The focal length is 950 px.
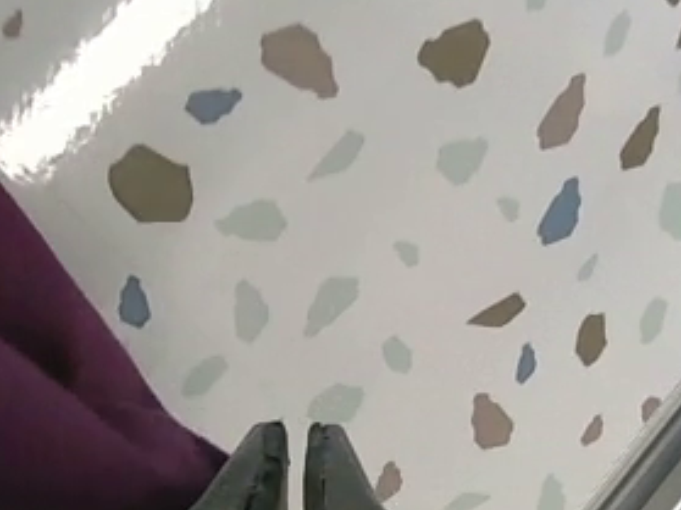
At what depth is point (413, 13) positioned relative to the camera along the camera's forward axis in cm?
21.2

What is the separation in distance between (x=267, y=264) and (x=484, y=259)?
62 millimetres

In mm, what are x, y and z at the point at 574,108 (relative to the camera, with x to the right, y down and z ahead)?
(60, -37, 244)

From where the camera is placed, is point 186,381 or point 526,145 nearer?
point 186,381

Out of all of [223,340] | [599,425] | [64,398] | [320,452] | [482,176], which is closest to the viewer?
[320,452]

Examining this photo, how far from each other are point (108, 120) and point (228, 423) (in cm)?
7.4

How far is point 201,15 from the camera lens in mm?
187

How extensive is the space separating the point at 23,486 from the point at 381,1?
123 millimetres

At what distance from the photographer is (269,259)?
0.21 metres

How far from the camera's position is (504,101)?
9.11 inches

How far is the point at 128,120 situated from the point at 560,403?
0.15 meters

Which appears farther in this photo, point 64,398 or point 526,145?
point 526,145

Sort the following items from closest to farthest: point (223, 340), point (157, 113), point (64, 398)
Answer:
point (64, 398)
point (157, 113)
point (223, 340)

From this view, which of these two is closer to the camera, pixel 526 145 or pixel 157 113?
pixel 157 113

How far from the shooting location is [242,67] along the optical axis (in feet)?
0.64

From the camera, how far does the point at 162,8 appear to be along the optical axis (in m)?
0.18

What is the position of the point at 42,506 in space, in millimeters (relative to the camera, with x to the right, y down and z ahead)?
(-48, 41, 152)

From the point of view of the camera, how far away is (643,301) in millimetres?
279

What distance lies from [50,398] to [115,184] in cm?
4.8

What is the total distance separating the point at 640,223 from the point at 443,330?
71 millimetres

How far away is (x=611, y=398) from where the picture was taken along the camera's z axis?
284mm

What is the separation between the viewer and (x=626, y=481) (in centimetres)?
29.9

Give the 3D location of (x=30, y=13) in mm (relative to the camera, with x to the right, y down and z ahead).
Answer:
(-55, -43, 171)
